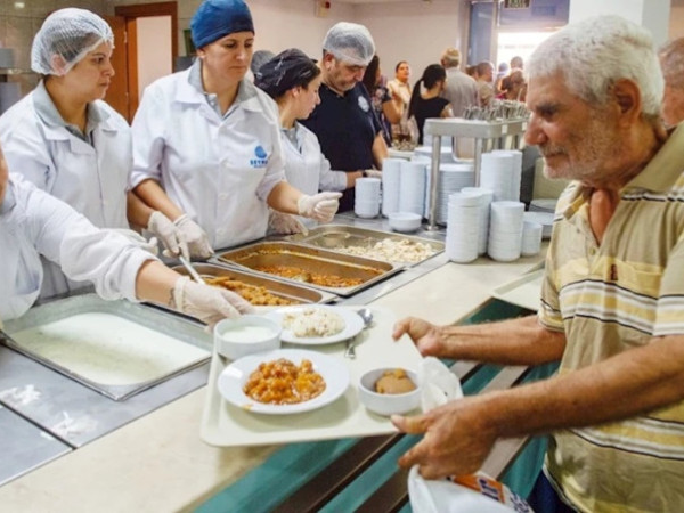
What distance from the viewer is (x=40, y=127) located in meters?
1.97

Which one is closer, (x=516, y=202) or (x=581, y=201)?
(x=581, y=201)

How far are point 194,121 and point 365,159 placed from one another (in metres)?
1.41

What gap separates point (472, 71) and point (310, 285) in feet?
24.7

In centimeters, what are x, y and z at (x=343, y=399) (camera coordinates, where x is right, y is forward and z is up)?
(0, 124, -27)

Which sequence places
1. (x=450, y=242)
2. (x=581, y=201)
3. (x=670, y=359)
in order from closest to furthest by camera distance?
(x=670, y=359) → (x=581, y=201) → (x=450, y=242)

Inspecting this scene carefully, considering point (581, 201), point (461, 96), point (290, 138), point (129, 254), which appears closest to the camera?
point (581, 201)

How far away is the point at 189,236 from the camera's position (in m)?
2.15

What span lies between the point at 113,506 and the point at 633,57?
1.08 meters

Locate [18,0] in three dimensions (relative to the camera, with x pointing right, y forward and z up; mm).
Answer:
(-3372, 6677, 2672)

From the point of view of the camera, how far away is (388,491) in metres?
1.58

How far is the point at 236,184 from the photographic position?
7.99 ft

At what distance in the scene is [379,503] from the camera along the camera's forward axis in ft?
5.13

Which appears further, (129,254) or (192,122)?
(192,122)

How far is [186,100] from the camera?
7.82ft

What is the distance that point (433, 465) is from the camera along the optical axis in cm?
105

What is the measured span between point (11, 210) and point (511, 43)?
1104 cm

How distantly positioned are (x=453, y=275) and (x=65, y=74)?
141cm

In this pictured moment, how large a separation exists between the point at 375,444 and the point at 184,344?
527 millimetres

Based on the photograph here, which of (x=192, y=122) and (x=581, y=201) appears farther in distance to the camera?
(x=192, y=122)

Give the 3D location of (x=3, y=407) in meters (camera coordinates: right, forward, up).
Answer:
(-0.62, 1.18, -0.28)

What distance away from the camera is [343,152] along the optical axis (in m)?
3.56

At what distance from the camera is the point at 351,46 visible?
328 centimetres
